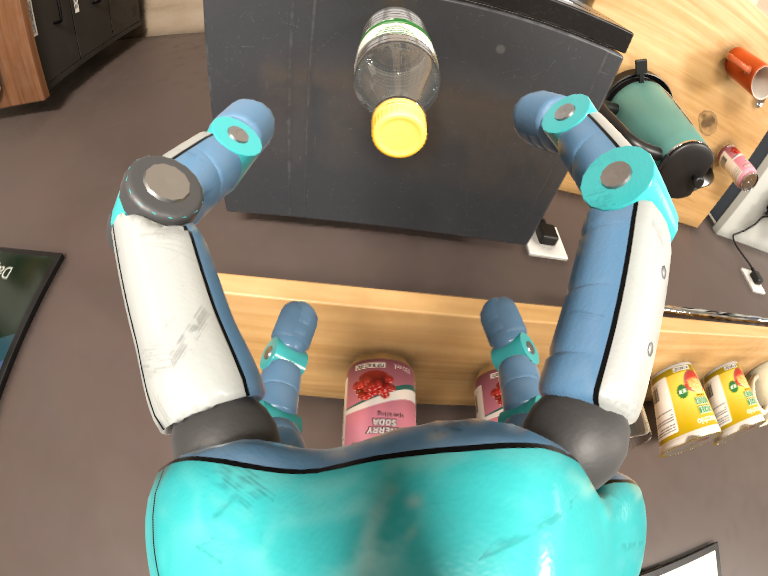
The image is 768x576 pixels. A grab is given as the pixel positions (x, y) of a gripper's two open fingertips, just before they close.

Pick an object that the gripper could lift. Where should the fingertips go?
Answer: [[355, 113], [440, 110]]

